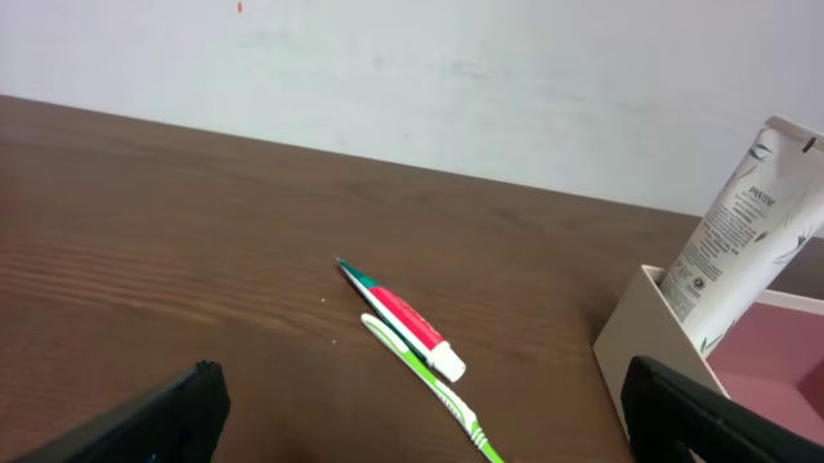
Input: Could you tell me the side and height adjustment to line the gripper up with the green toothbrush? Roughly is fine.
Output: right 3 cm, down 16 cm
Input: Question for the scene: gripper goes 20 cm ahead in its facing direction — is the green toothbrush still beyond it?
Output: no
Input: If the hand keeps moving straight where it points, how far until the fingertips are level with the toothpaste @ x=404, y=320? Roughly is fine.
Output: around 19 cm
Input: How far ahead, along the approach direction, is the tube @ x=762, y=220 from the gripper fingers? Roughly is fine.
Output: around 15 cm
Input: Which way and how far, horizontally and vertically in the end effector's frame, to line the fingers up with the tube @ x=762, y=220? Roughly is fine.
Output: right 21 cm, down 3 cm
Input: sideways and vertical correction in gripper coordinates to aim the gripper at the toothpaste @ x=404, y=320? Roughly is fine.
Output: left 1 cm, down 13 cm
